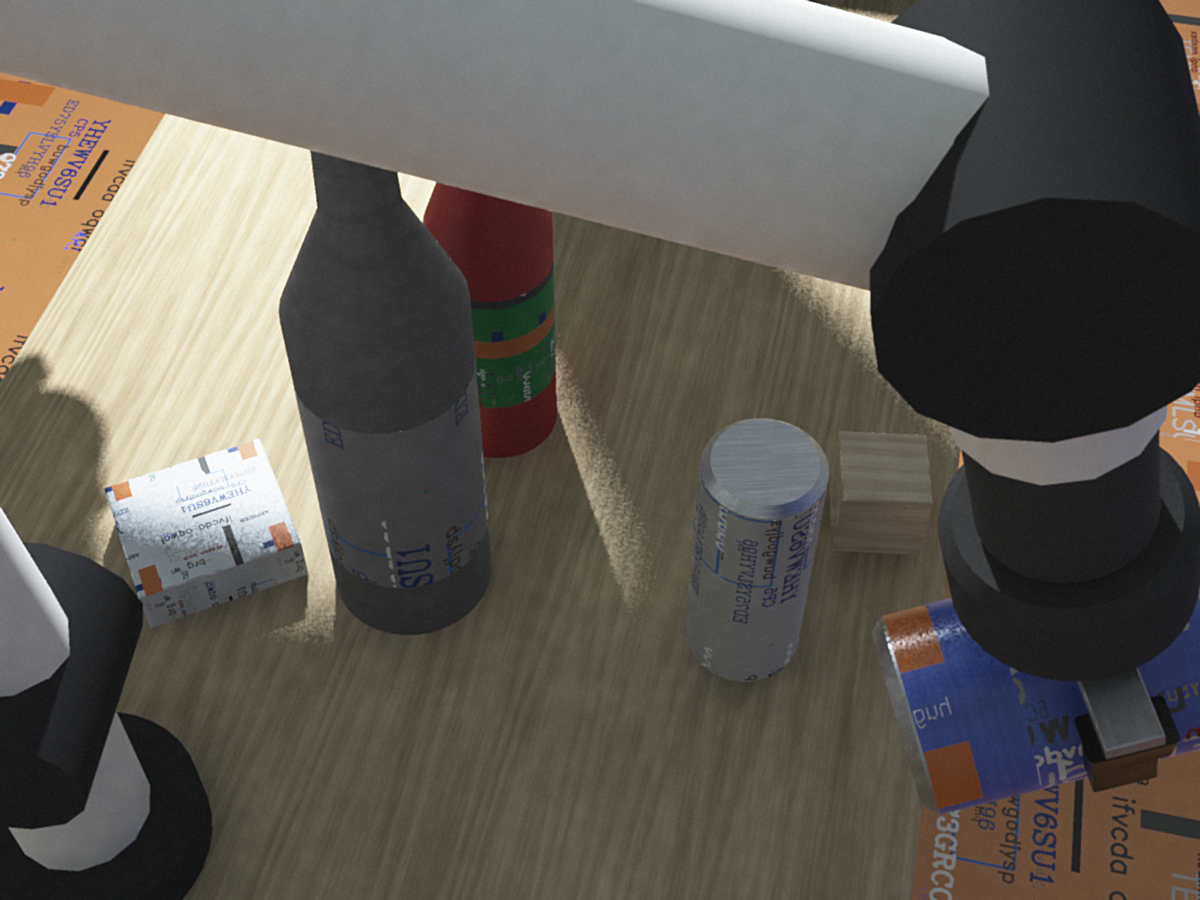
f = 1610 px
What's the range from the camera to the bottle at pixel (388, 403) (cm)? Number only. -> 63.3
What is the true 3D distance from the box at pixel (206, 532) to the bottle at pixel (388, 403) (cm)? Number only. -> 18.0
Say the depth of the box at pixel (206, 532). I need it in cm. Number only. -> 76.7
How much extra distance from the camera does the cube at pixel (879, 493) have compared with the can at pixel (753, 546) (cm)? Number only. -> 10.4
Is it point (863, 303) or point (401, 584) that's closer to the camera? -> point (401, 584)
